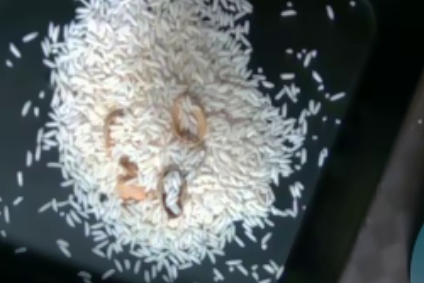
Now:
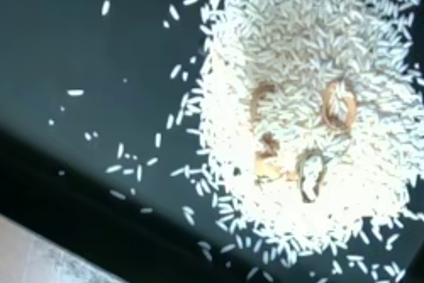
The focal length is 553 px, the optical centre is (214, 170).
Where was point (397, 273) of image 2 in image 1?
[277, 270]
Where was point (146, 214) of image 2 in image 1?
[21, 254]
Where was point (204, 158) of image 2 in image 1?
[69, 189]
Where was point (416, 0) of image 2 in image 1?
[249, 8]
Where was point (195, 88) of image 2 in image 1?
[49, 122]
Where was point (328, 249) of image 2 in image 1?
[206, 259]
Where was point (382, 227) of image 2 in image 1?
[254, 229]
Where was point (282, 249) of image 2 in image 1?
[162, 266]
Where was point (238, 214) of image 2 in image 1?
[112, 238]
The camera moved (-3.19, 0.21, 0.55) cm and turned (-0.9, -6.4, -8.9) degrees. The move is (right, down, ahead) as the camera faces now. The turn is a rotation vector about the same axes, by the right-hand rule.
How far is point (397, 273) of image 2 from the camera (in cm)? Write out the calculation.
Match in image 1: (277, 270)
Lens distortion: small
Without the rotation = (277, 270) rotated by (0.9, 6.4, 8.9) degrees = (324, 276)
Disparity in x = 324 - 397 = -73 px
Pixels from centre = 324 - 214 = 110 px
Depth = (focal length · move right - pixels from centre · move ahead) / disparity = (553 · (-3.19) - 110 · 0.55) / (-73) = (-1764.07 - 60.5) / (-73) = -1824.57 / (-73) = 25.0 cm
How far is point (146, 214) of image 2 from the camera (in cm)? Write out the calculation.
Match in image 1: (21, 254)
Lens distortion: small
Without the rotation = (21, 254) rotated by (0.9, 6.4, 8.9) degrees = (79, 217)
Disparity in x = 79 - 146 = -67 px
Pixels from centre = 79 - 214 = -135 px
Depth = (focal length · move right - pixels from centre · move ahead) / disparity = (553 · (-3.19) - (-135) · 0.55) / (-67) = (-1764.07 - (-74.25)) / (-67) = -1689.82 / (-67) = 25.2 cm
